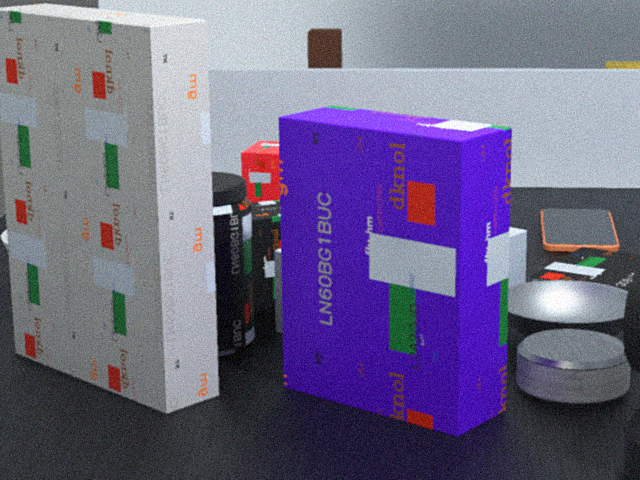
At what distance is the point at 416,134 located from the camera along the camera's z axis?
97.3cm

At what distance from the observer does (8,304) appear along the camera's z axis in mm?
1320

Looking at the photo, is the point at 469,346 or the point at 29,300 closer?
the point at 469,346

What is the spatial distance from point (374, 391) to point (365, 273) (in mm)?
89

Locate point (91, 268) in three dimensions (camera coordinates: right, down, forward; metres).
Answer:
(-0.174, 0.022, 1.085)

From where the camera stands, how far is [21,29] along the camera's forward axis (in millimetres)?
1090

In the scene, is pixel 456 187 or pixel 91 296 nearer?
pixel 456 187

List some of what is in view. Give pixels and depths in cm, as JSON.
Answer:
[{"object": "can", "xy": [572, 368], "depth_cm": 104.5}]

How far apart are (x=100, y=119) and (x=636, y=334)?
41.3 cm

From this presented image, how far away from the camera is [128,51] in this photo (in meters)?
1.001

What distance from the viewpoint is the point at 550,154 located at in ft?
5.996

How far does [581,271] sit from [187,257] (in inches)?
18.44

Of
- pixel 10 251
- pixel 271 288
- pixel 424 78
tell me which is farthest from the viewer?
pixel 424 78

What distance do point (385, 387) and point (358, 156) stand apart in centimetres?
17.0

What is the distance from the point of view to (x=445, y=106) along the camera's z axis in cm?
182.5

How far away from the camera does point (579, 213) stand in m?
1.598

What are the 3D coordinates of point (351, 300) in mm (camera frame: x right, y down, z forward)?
(23, 44, 1040)

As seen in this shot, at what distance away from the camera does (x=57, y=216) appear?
110.4 centimetres
